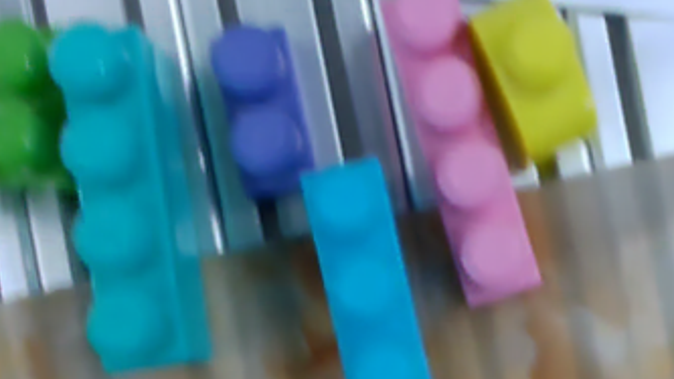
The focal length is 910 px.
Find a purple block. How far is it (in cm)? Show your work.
Location: (251, 51)
Endpoints: (244, 27), (281, 195)
Span in pixels = sqrt((281 - 244)^2 + (195 - 27)^2) = 172 px
Actual span: about 6.5 cm
Distance = focal length * actual span / span in pixels = 910 * 6.5 / 172 = 34.4 cm
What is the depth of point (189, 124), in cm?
38.8
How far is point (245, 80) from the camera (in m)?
0.350
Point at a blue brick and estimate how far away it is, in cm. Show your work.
Location: (347, 195)
Endpoints: (329, 299), (406, 281)
Span in pixels = sqrt((406 - 329)^2 + (299 - 281)^2) = 79 px
Actual span: about 2.9 cm
Distance = focal length * actual span / span in pixels = 910 * 2.9 / 79 = 33.4 cm
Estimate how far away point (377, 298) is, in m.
0.327
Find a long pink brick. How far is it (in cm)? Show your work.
Location: (494, 256)
Endpoints: (424, 151), (495, 129)
Span in pixels = sqrt((495 - 424)^2 + (151 - 129)^2) = 74 px
Actual span: about 3.0 cm
Distance = focal length * actual span / span in pixels = 910 * 3.0 / 74 = 36.9 cm
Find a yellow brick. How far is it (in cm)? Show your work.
Location: (539, 94)
Endpoints: (510, 1), (557, 149)
Span in pixels = sqrt((557 - 510)^2 + (149 - 1)^2) = 155 px
Actual span: about 6.0 cm
Distance = focal length * actual span / span in pixels = 910 * 6.0 / 155 = 35.2 cm
